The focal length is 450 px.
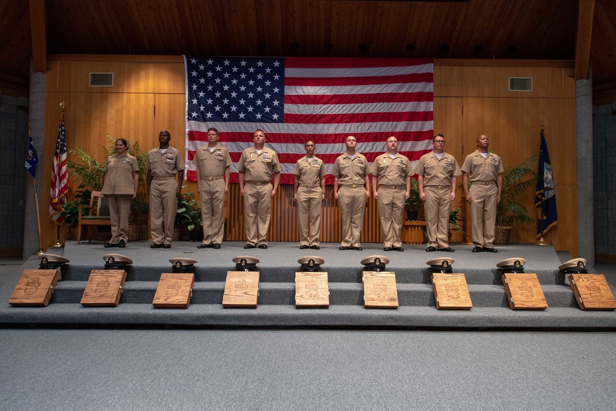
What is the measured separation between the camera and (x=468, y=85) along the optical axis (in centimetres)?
789

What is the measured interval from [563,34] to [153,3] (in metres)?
6.96

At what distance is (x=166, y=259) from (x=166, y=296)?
3.43 feet

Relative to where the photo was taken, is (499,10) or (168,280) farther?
(499,10)

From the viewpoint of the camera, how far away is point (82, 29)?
7.68m

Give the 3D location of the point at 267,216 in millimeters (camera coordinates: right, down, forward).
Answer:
(-554, 152, 6141)

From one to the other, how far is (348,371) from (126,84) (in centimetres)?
698

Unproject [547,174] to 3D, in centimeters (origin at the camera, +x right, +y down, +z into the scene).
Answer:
(402, -53, 750)

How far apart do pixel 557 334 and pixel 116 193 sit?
537 cm

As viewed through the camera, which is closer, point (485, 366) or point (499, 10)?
point (485, 366)

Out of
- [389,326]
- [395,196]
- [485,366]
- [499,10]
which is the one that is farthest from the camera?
[499,10]

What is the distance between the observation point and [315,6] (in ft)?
24.3

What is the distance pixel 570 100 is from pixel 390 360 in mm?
7020

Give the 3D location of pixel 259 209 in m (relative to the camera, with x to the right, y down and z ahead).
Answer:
(-0.66, 0.05, 6.12)

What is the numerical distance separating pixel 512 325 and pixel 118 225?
5045 mm

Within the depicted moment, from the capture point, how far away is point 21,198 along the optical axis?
8.73 meters

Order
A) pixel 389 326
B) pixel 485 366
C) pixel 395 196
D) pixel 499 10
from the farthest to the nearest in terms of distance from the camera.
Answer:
pixel 499 10 → pixel 395 196 → pixel 389 326 → pixel 485 366

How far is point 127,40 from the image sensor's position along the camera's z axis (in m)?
7.88

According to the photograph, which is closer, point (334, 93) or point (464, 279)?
point (464, 279)

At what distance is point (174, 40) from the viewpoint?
782 cm

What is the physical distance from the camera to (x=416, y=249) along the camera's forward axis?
614cm

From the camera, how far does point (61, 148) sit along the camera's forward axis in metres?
7.44

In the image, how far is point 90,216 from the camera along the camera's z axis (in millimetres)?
6465
